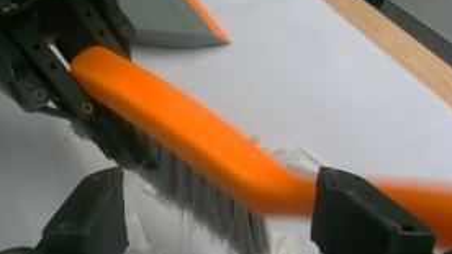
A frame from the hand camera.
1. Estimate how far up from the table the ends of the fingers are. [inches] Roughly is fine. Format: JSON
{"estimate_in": 6}
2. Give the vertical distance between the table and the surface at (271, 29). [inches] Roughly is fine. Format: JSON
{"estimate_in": 0}
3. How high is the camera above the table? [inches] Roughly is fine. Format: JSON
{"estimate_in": 9}
